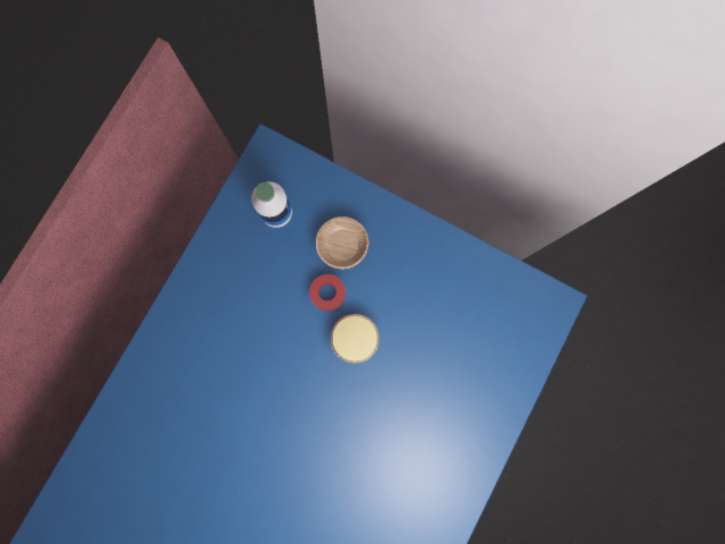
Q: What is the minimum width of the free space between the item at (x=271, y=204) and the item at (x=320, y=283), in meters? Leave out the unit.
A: 0.12
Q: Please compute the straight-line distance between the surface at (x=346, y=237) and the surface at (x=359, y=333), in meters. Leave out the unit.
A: 0.18
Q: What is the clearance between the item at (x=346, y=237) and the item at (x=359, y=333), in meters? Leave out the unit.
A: 0.08
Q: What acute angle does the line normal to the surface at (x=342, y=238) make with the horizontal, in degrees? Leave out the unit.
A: 90
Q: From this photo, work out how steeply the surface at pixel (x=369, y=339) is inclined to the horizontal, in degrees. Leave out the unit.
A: 0
